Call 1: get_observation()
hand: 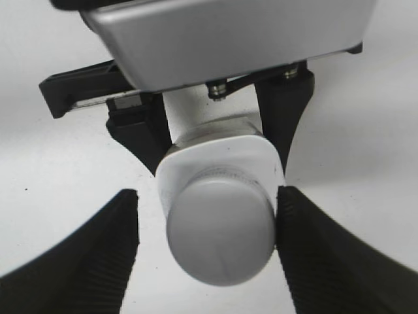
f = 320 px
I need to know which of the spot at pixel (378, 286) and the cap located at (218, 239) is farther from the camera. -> The cap located at (218, 239)
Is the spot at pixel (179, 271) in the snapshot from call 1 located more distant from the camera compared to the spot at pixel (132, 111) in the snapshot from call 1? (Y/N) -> Y
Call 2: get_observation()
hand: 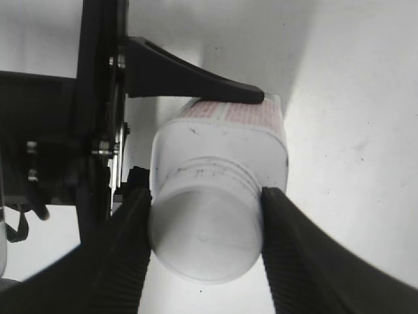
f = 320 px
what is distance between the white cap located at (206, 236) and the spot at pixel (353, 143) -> 15 cm
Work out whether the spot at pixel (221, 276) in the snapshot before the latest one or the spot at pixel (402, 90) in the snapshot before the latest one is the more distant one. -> The spot at pixel (402, 90) in the snapshot before the latest one
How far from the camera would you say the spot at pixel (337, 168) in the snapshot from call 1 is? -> 23 cm
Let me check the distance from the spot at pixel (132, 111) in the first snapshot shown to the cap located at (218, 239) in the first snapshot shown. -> 8 cm
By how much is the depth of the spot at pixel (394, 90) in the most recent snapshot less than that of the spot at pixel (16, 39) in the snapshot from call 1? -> 5 cm
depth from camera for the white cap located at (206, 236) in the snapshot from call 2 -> 10 cm
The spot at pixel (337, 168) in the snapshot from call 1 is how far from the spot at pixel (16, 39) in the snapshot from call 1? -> 26 cm
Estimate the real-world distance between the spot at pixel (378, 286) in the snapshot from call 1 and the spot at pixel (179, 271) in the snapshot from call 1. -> 21 cm
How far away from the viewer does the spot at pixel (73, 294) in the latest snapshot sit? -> 6 cm
